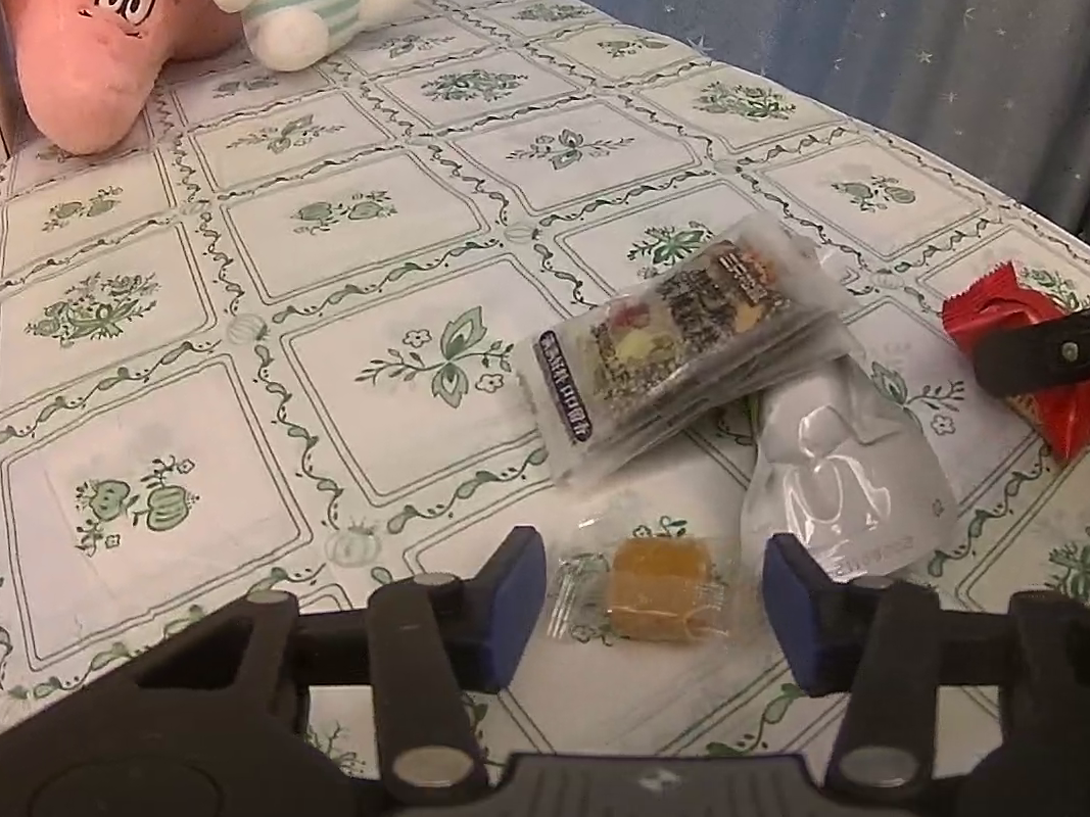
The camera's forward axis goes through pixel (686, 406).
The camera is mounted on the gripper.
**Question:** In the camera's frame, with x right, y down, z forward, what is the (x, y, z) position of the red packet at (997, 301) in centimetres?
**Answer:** (10.5, -2.0, 22.2)

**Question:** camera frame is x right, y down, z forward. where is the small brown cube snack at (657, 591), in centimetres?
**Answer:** (-0.1, 4.8, 15.8)

